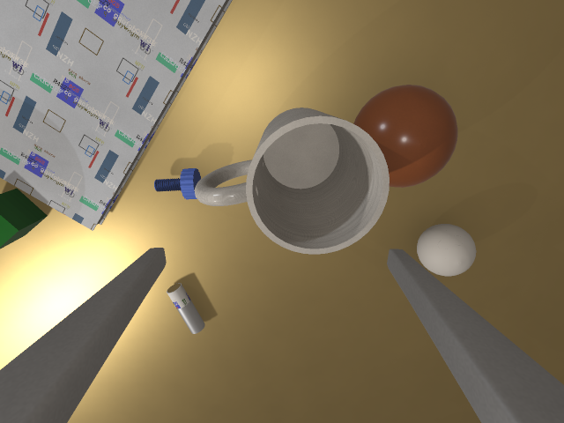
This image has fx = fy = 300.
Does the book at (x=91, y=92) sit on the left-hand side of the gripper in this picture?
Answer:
yes
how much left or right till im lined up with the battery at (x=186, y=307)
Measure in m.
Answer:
0.084 m to the left
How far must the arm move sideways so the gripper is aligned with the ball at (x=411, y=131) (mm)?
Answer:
76 mm to the right
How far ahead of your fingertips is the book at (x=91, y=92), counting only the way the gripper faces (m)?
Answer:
0.131 m
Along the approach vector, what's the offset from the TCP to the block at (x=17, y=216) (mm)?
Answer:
120 mm
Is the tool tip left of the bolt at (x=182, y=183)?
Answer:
no
